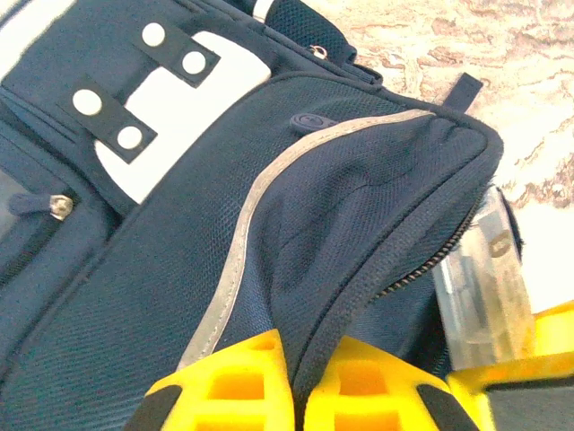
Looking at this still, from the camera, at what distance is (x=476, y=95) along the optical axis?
0.367 metres

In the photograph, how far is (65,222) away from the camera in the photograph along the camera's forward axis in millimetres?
185

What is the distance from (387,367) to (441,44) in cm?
40.0

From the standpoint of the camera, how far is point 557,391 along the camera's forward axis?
0.092m

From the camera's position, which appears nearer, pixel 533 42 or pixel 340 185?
pixel 340 185

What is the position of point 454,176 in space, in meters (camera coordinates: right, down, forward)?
(0.038, -0.009, 0.081)

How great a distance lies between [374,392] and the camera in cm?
6.9

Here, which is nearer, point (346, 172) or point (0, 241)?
point (346, 172)

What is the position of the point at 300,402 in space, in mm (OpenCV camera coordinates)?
(2, 36, 67)

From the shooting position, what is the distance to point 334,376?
67mm

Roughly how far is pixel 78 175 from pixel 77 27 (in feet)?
0.299

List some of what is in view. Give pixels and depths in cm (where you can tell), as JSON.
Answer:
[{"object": "bag", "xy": [180, 269]}, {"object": "case", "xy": [481, 287], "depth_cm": 13.7}]

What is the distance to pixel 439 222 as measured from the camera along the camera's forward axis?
77 millimetres

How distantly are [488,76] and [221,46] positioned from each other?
30.6cm

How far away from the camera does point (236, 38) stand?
214 mm

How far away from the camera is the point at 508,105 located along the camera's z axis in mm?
372

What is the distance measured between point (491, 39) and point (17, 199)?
18.11 inches

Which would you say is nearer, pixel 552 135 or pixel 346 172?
pixel 346 172
